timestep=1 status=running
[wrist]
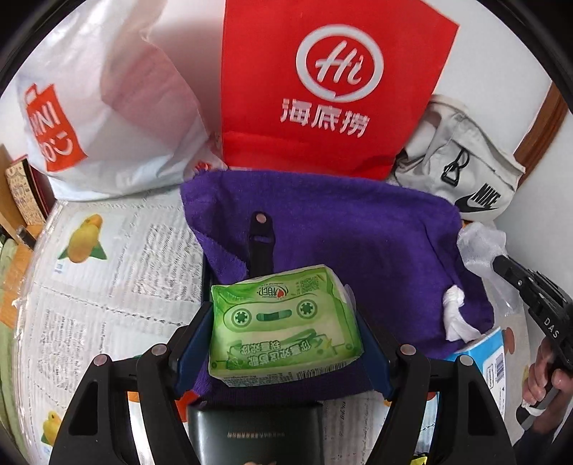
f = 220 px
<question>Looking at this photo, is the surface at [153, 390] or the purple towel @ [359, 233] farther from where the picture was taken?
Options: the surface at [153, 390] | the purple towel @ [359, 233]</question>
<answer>the purple towel @ [359, 233]</answer>
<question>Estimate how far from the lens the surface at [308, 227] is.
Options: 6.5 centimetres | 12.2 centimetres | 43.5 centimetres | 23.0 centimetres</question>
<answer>23.0 centimetres</answer>
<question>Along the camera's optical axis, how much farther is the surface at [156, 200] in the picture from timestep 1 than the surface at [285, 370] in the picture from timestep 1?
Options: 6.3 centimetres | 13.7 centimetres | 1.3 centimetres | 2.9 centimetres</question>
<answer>13.7 centimetres</answer>
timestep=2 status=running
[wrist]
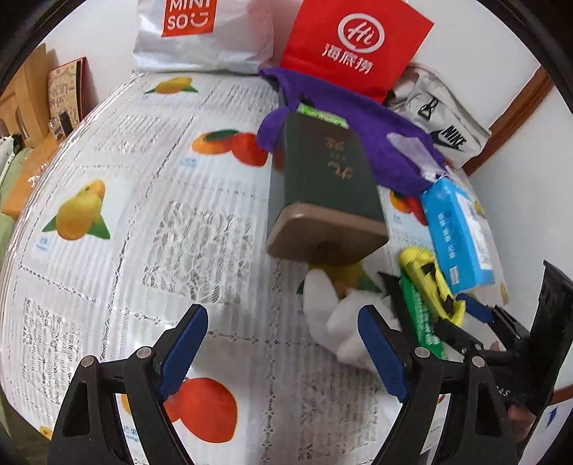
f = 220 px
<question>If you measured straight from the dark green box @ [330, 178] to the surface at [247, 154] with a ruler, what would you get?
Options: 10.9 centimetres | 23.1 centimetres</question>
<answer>10.9 centimetres</answer>
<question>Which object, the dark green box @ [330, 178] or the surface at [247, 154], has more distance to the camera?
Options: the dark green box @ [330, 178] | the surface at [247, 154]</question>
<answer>the surface at [247, 154]</answer>
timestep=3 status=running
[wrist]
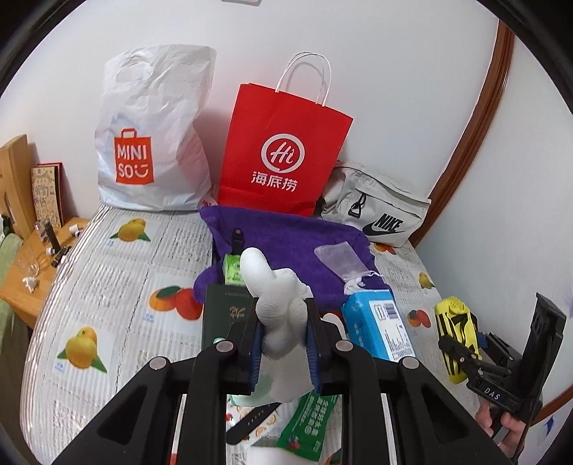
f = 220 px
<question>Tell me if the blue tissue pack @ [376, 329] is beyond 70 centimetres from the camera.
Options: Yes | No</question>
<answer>No</answer>
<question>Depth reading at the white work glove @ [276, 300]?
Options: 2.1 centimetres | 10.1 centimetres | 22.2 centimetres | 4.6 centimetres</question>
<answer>10.1 centimetres</answer>
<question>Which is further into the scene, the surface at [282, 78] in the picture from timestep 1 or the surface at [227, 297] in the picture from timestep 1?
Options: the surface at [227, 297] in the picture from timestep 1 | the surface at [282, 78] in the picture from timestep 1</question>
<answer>the surface at [282, 78] in the picture from timestep 1</answer>
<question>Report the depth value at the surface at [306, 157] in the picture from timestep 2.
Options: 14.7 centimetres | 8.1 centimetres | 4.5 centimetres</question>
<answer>14.7 centimetres</answer>
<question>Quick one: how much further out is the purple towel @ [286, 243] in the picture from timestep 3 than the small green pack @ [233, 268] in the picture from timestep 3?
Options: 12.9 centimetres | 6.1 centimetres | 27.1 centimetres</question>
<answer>12.9 centimetres</answer>
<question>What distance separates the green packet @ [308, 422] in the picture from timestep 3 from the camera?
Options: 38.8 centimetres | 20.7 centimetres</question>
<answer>20.7 centimetres</answer>
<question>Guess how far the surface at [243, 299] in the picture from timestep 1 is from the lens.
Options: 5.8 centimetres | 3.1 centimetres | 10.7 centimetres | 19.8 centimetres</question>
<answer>10.7 centimetres</answer>
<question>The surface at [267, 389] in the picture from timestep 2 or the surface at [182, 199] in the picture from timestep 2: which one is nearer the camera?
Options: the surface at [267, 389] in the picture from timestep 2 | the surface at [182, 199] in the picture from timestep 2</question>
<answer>the surface at [267, 389] in the picture from timestep 2</answer>
